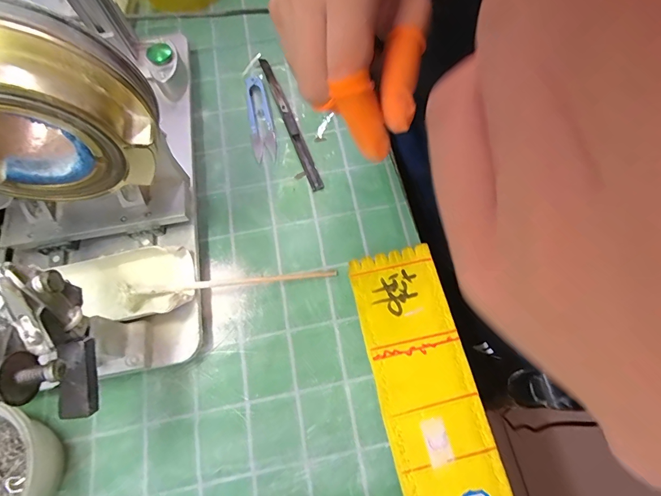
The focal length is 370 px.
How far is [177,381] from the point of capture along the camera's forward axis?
0.300 metres

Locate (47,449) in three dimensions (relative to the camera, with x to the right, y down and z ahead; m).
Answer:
(-0.200, 0.143, 0.280)

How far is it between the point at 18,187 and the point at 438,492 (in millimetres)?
318

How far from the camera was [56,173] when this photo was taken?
0.230m

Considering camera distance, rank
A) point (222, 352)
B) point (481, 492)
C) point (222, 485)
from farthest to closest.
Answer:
point (222, 352)
point (222, 485)
point (481, 492)

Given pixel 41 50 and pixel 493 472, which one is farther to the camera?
pixel 493 472

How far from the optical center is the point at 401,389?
0.860 ft

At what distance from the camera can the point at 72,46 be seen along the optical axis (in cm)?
18.2

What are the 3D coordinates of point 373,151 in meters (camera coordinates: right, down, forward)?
(0.025, -0.055, 0.212)

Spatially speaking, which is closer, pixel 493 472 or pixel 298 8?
pixel 298 8

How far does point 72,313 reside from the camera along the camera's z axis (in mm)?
207

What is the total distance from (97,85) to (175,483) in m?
0.261

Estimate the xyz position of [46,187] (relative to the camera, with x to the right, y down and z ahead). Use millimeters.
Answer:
(-170, -37, 235)

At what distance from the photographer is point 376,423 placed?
277 millimetres

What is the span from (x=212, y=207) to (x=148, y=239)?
0.064 m

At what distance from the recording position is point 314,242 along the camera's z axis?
0.337 metres

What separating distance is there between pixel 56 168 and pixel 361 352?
0.774 ft

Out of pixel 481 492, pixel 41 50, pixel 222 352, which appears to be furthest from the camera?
pixel 222 352

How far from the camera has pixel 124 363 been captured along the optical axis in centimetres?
27.6

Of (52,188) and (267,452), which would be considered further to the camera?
(267,452)

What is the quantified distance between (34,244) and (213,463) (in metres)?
0.220

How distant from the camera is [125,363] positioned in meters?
0.277

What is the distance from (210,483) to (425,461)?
0.152 m
